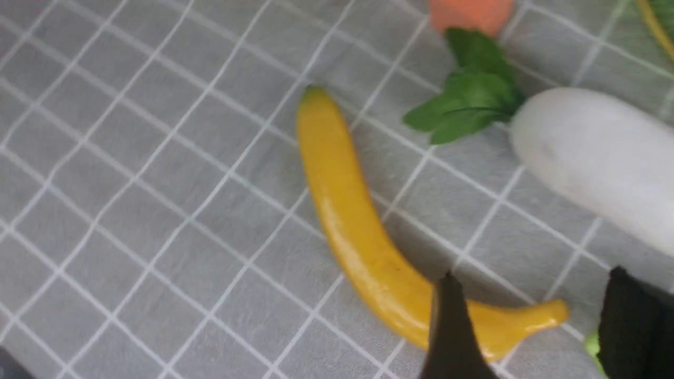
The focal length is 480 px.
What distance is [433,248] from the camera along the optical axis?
282 mm

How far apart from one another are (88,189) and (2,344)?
0.365ft

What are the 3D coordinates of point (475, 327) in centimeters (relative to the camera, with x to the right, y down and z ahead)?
(6.5, 6.5, 24.1)

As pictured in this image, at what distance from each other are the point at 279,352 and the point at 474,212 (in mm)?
141

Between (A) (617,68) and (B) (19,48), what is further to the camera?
(B) (19,48)

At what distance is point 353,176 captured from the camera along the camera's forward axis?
0.877 ft

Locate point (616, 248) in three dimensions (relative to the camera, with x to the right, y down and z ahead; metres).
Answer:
(0.150, 0.028, 0.267)

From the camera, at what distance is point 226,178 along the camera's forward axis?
12.29 inches

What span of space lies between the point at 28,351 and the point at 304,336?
17.8 centimetres

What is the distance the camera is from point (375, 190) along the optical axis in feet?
0.973

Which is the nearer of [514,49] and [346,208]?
[346,208]

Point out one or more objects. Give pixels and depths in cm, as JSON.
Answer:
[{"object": "banana", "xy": [357, 232], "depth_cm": 25.7}]

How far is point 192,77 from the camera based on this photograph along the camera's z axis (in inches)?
13.22

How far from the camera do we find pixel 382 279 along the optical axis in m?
0.248

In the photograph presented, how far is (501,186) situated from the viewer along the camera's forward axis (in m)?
0.285

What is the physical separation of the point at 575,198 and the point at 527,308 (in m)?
0.062

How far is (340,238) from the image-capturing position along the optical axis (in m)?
0.256

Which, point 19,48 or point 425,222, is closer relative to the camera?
point 425,222
